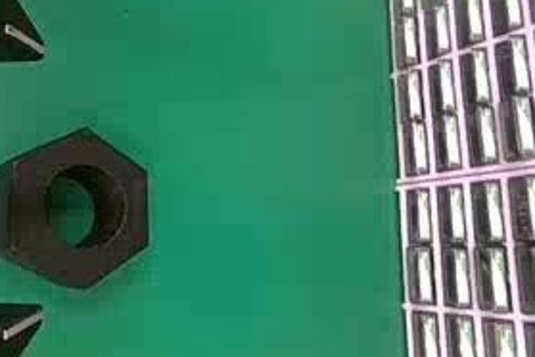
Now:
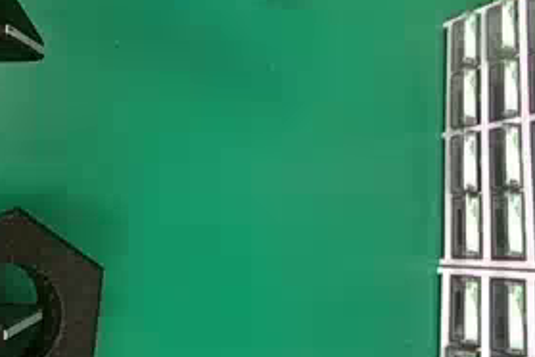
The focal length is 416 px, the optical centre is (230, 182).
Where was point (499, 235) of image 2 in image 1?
[441, 152]
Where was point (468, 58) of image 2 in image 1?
[407, 8]
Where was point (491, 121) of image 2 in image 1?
[429, 60]
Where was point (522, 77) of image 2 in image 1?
[450, 20]
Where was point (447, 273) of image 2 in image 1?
[403, 189]
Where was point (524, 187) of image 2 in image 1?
[457, 110]
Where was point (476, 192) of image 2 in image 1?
[421, 120]
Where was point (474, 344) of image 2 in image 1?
[428, 241]
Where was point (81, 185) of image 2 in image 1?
[113, 122]
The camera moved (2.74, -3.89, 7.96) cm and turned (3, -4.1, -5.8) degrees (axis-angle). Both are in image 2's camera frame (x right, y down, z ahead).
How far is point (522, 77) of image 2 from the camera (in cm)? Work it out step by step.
Match in image 1: (450, 20)
Lens distortion: small
Without the rotation = (450, 20) rotated by (-3, 4.1, 5.8) degrees = (500, 63)
Shift in x = 500 - 522 = -22 px
Pixels from centre = 500 - 230 = 270 px
Depth = (focal length · move right - pixels from centre · move ahead) / shift = (416 · 2.74 - 270 · 7.96) / (-22) = (1139.84 - 2149.2) / (-22) = -1009.36 / (-22) = 45.9 cm
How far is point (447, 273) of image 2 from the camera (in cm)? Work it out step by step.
Match in image 1: (403, 189)
Lens distortion: small
Without the rotation = (403, 189) rotated by (-3, 4.1, 5.8) degrees = (437, 231)
Shift in y = 231 - 273 = -42 px
Pixels from centre = 231 - 182 = 49 px
Depth = (focal length · move down - pixels from centre · move ahead) / shift = (416 · (-3.89) - 49 · 7.96) / (-42) = (-1618.24 - 390.04) / (-42) = -2008.28 / (-42) = 47.8 cm
